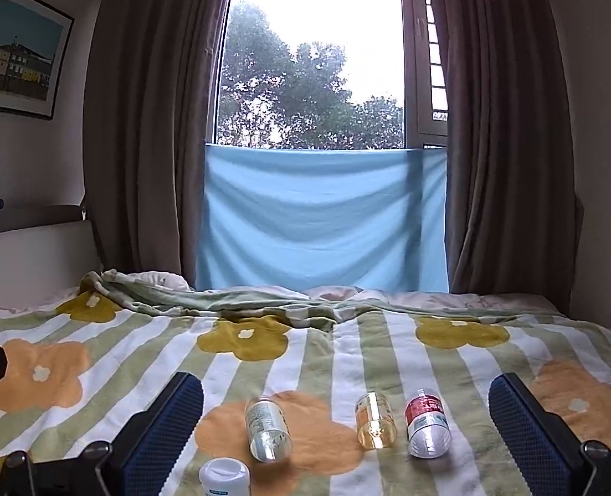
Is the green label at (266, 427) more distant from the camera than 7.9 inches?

Yes.

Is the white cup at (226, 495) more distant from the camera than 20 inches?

No.

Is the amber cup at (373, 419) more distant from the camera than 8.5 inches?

Yes.

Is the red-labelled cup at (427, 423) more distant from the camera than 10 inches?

Yes.

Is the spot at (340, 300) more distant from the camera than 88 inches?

No.

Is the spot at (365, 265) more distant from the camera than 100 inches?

No.

